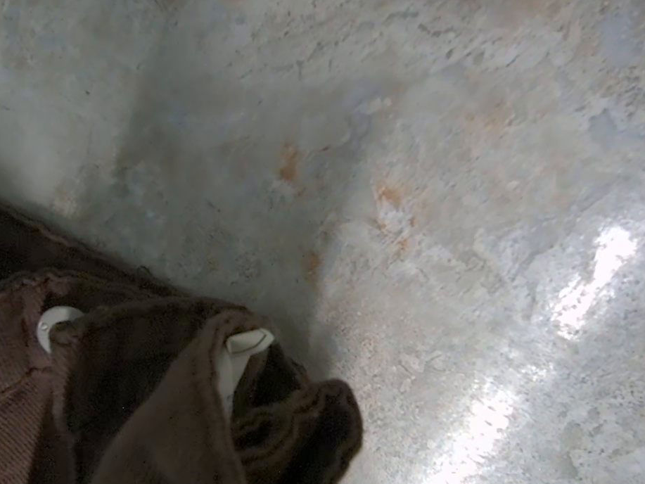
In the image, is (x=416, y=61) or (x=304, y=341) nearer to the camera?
(x=416, y=61)

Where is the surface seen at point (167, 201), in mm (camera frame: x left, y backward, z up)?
(45, -135, 11)

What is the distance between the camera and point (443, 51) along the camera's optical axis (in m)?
0.119

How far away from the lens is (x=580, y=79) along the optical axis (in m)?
0.117

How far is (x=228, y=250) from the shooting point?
13.7 cm

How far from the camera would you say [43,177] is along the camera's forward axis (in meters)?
0.138

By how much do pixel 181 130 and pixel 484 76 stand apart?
0.078 metres

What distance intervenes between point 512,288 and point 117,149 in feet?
0.377

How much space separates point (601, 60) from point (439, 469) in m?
0.110

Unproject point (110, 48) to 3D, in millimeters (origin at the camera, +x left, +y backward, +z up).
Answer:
(58, -127, 49)

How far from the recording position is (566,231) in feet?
0.409

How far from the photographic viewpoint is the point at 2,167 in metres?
0.139

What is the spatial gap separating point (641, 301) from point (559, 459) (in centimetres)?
4.7

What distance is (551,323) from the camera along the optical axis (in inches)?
5.14

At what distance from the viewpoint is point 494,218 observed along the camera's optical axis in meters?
0.126

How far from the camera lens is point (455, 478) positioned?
145 millimetres

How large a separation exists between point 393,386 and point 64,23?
134mm

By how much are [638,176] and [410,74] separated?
57 millimetres

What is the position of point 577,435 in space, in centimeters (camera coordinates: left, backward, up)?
(-7.0, -13.7, -5.1)
